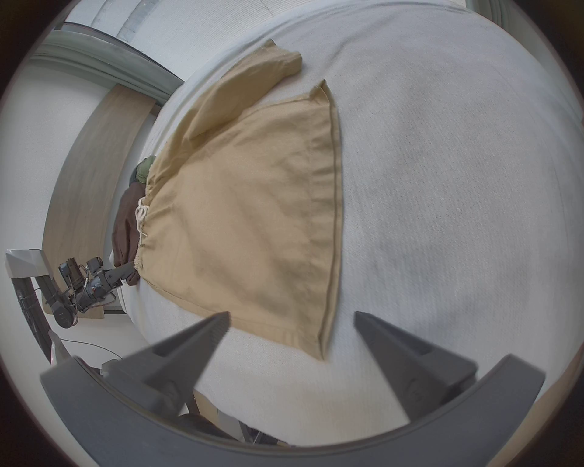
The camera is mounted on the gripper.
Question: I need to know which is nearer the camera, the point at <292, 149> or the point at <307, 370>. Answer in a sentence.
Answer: The point at <307, 370> is in front.

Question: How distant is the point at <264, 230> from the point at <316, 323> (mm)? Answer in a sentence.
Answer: I get 84 mm.

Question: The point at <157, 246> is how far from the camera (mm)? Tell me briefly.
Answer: Somewhere near 254 mm.

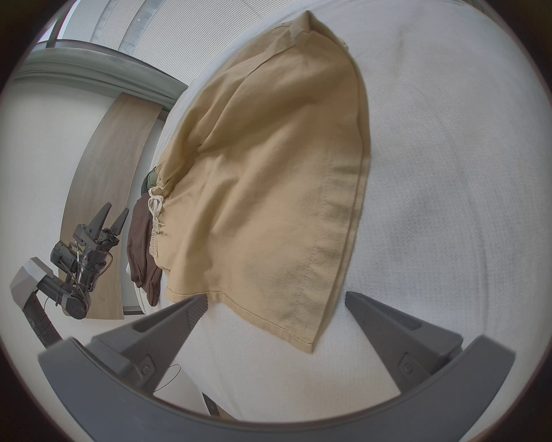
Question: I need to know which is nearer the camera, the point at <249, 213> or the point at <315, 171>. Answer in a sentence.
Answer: The point at <315, 171> is in front.

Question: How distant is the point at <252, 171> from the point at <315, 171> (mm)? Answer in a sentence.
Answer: I get 53 mm.

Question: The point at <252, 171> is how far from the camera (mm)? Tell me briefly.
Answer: Somewhere near 123 mm.

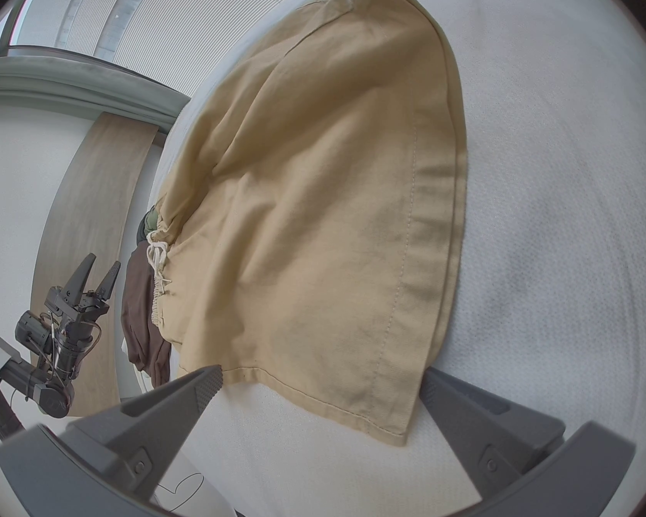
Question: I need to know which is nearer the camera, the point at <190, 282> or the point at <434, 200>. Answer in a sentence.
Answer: The point at <434, 200> is in front.

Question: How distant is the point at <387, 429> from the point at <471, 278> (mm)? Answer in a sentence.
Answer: I get 80 mm.

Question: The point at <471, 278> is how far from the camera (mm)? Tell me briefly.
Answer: Somewhere near 70 mm.

